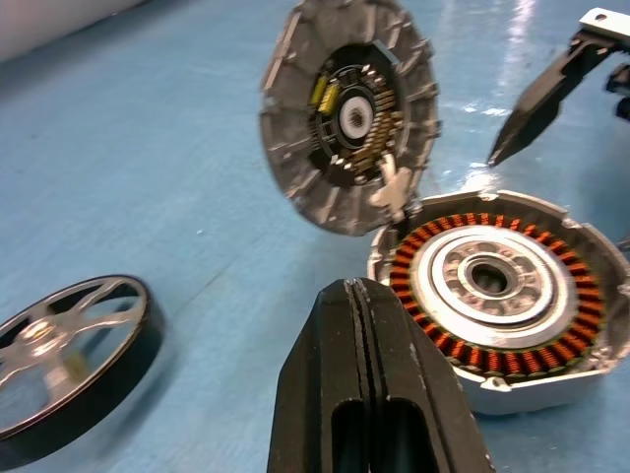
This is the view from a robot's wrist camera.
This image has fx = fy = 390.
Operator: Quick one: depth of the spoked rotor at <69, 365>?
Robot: I'd say 15 centimetres.
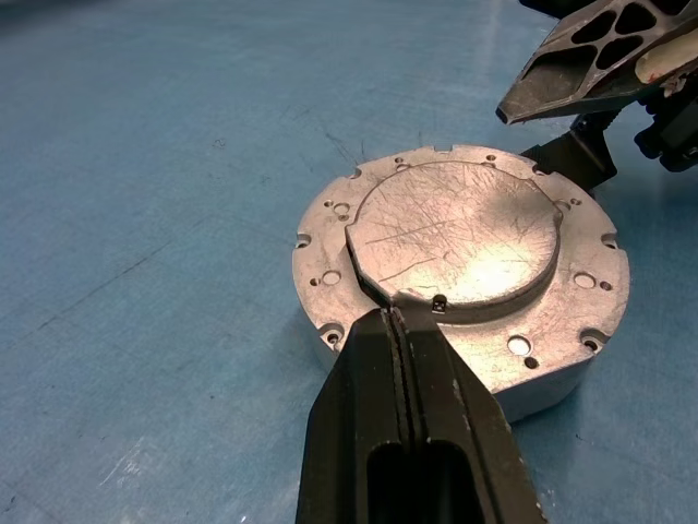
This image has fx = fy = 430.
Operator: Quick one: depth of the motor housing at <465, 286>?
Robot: I'd say 11 centimetres.
